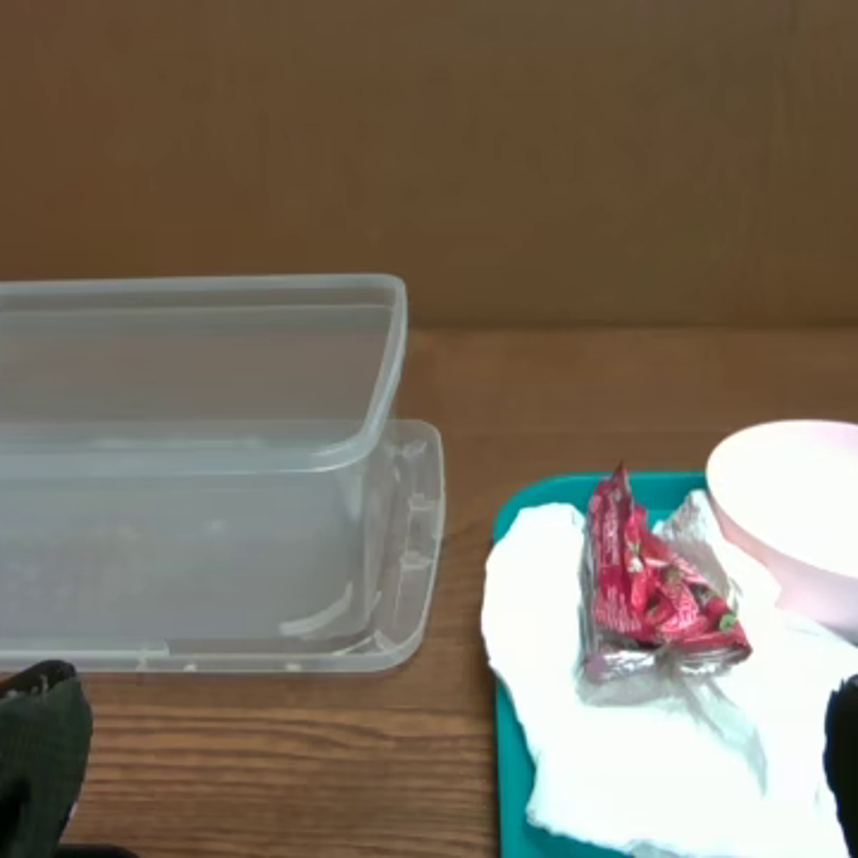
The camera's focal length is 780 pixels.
lateral move to align with the red snack wrapper at pixel x=658, y=620:
right 7.6 cm
left-right and up-down from the gripper's centerline to the white napkin at pixel x=685, y=773:
right 7.4 cm and down 14.2 cm
gripper advance to level with the white napkin at pixel x=685, y=773:
10.9 cm
